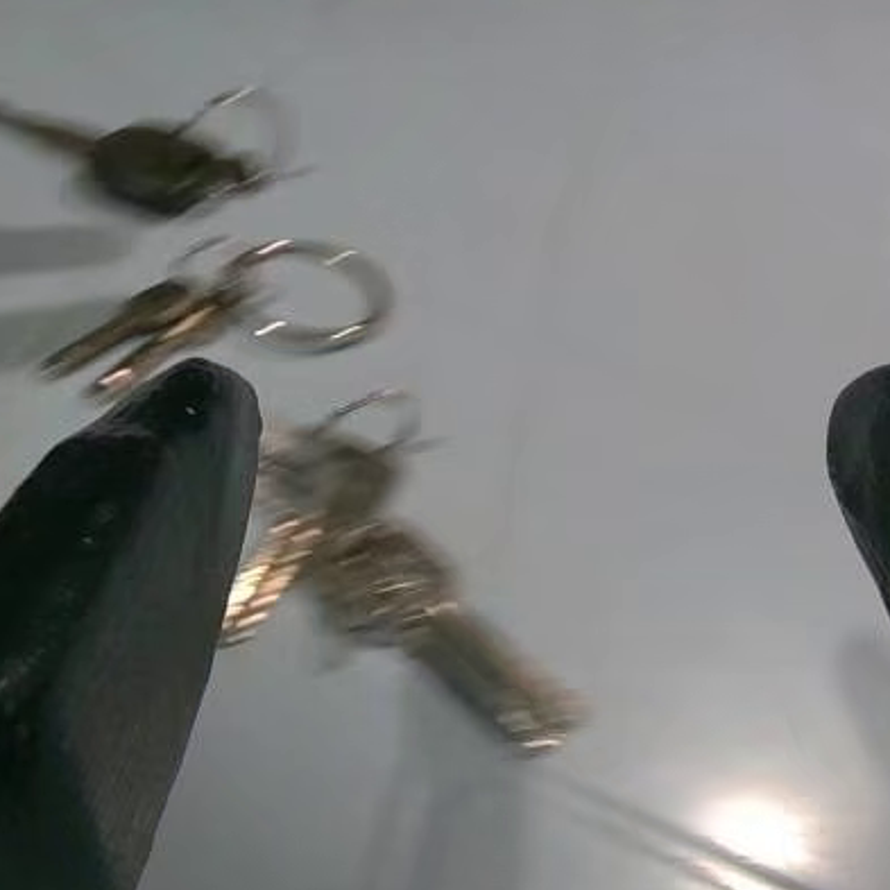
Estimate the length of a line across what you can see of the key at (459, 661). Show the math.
Physical size ≈ 5.6 cm
Edges: (336, 538), (547, 749)
Size in the image = √((547 - 336)² + (749 - 538)²) = 298 px
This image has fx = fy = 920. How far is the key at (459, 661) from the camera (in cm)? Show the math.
Distance = focal length · physical size / size in the image = 920 · 5.6 / 298 = 17.3 cm
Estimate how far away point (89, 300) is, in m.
0.217
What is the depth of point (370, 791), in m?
0.151
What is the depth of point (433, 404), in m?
0.215
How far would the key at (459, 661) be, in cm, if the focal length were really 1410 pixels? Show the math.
Distance = focal length · physical size / size in the image = 1410 · 5.6 / 298 = 26.5 cm
